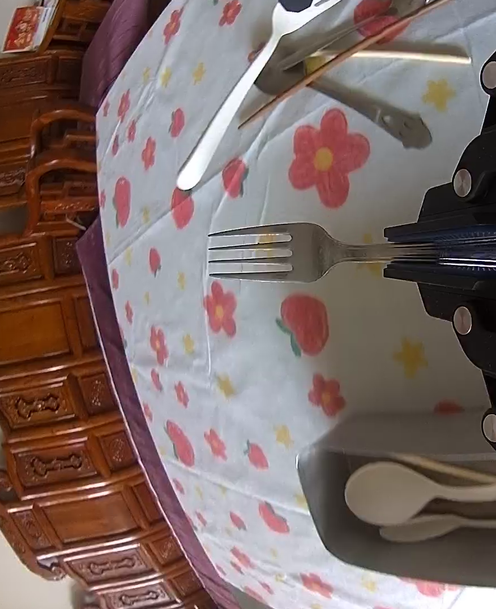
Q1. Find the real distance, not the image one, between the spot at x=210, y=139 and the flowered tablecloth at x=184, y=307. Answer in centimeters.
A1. 25.8

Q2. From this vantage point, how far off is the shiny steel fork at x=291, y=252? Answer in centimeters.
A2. 15.5

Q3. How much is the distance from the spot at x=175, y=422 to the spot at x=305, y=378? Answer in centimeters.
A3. 29.5

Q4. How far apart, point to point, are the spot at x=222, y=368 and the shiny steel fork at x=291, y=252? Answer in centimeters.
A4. 23.6

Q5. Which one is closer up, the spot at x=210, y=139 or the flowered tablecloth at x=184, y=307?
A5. spot at x=210, y=139

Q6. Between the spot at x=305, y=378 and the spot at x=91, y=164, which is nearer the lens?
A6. spot at x=305, y=378

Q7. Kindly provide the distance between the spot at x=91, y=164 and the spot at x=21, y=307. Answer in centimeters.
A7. 65.4

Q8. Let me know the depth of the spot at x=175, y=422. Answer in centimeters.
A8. 50.0

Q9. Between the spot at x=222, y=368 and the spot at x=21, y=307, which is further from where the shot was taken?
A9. spot at x=21, y=307

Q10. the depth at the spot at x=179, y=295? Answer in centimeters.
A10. 40.7

